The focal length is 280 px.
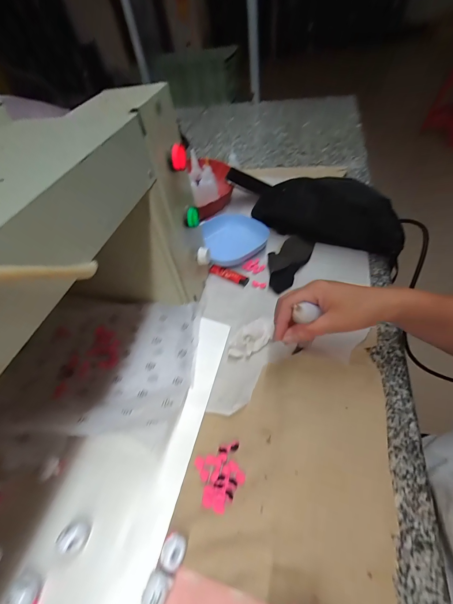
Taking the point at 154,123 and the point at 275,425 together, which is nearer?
the point at 154,123

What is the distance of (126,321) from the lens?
42.7 cm

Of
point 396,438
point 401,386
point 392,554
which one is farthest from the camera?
point 401,386

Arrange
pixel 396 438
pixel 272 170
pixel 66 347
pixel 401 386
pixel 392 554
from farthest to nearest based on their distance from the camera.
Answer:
pixel 272 170
pixel 66 347
pixel 401 386
pixel 396 438
pixel 392 554

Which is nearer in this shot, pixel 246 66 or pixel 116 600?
pixel 116 600

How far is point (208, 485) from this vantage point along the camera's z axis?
0.956 ft

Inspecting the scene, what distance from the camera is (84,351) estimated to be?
15.96 inches

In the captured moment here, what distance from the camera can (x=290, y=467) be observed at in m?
0.296

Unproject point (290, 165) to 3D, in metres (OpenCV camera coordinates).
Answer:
(0.178, -0.380, 0.768)

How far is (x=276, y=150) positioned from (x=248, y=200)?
0.336m

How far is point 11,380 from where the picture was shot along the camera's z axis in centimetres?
38.0

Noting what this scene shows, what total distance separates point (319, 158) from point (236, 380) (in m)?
0.689

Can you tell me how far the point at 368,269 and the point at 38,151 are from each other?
0.494m

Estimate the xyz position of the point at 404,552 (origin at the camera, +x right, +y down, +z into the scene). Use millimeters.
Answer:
(159, 223, 246)

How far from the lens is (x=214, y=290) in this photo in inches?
18.35

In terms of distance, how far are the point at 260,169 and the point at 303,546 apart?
78.1 cm

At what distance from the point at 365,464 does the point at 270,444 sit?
0.330 ft

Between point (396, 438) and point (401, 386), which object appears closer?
point (396, 438)

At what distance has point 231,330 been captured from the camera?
1.361 ft

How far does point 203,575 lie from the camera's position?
0.822 ft

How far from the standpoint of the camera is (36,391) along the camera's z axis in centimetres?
36.1

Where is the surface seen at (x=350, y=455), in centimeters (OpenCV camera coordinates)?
(13.4, 16.6, 29.9)

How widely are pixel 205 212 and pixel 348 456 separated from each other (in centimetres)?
50.9
